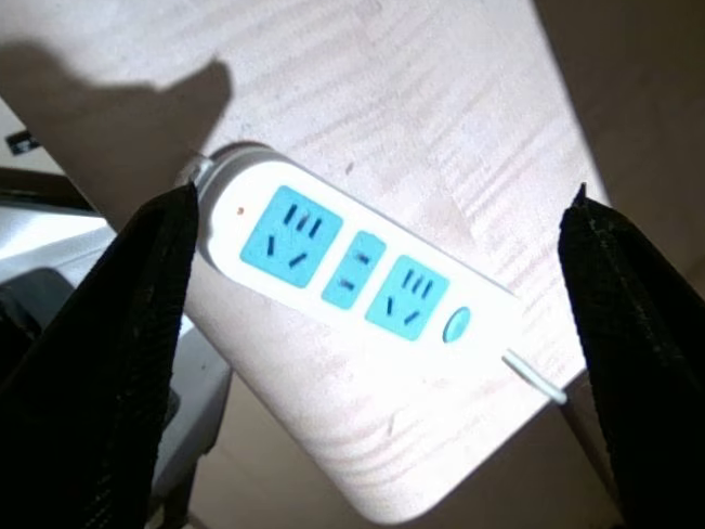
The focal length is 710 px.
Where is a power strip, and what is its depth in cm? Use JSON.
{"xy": [296, 241], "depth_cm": 27.8}
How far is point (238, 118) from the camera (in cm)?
28.3
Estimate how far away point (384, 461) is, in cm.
36.7
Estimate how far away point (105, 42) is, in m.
0.253
